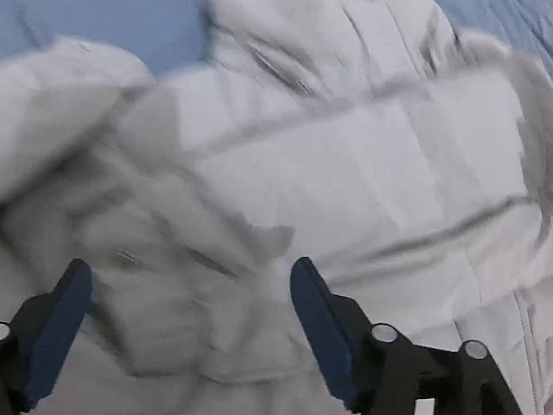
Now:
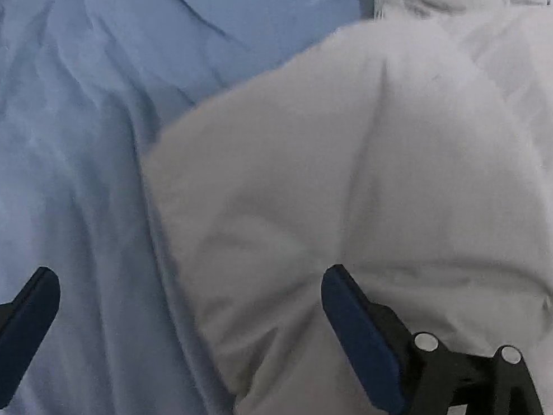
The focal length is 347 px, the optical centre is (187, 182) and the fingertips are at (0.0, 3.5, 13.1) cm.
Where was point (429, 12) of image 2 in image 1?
[259, 49]
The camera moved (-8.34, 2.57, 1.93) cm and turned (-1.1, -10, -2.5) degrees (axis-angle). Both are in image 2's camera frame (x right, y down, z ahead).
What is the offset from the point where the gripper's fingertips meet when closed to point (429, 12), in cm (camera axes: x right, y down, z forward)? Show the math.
Match in image 1: (259, 49)
Lens distortion: too large to triangulate
Depth by eye ≈ 20.2 cm
Right of the camera ≈ 19.5 cm
Down from the camera ≈ -13.6 cm
From the fingertips = (right, down, depth) - fingertips = (19.5, -13.6, 20.2) - (0.0, 3.5, 13.1) = (19.5, -17.1, 7.1) cm
Would the fingertips close on that exact spot? no
